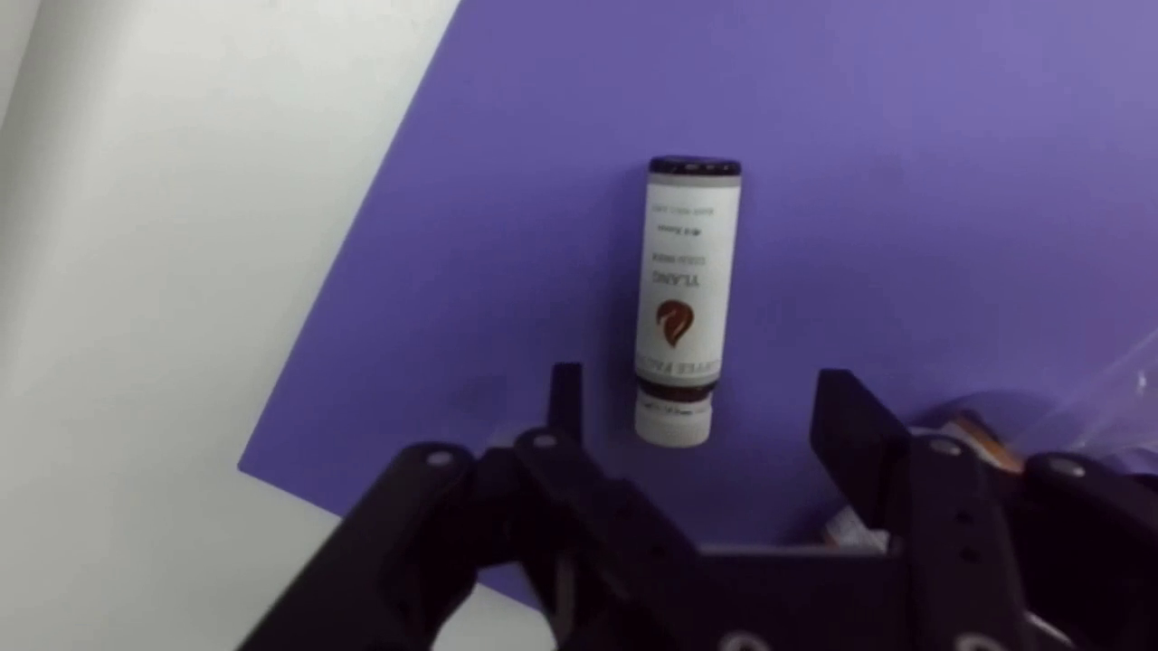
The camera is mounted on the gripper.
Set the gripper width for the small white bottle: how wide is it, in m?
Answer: 0.024 meters
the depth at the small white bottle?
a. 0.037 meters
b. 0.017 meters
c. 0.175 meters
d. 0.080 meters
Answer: c. 0.175 meters
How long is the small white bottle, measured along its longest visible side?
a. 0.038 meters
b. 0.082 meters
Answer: b. 0.082 meters
